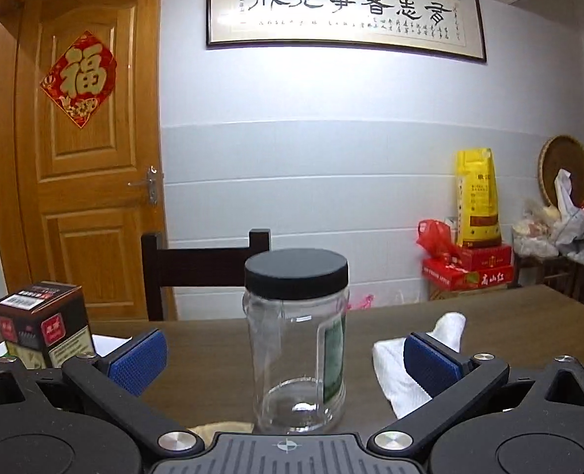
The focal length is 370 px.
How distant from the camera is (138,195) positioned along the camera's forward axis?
164.5 cm

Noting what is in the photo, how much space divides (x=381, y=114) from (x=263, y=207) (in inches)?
31.09

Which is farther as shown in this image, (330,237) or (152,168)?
(330,237)

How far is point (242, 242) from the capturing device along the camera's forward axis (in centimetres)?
186.9

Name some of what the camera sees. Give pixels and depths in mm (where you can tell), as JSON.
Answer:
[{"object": "small dark box", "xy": [45, 331], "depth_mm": 240}, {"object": "brown table", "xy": [205, 333], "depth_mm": 523}, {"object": "clear jar", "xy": [297, 343]}]

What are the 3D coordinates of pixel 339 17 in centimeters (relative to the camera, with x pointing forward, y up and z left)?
(169.1, 116.1, -25.4)

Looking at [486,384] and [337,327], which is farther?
[337,327]

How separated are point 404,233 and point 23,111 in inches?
85.23

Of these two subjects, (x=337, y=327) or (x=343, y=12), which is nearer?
(x=337, y=327)

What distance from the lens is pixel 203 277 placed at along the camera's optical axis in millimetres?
1057

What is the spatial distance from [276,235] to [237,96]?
0.737m

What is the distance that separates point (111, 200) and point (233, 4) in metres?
1.182

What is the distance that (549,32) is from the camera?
1.814m

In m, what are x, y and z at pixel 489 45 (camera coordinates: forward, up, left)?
(1.807, 1.187, -1.216)

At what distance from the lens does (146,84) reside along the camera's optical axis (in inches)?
60.57

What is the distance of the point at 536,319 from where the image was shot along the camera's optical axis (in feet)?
1.620

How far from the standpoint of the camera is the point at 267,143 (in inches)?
70.46

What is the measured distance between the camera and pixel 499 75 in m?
1.851
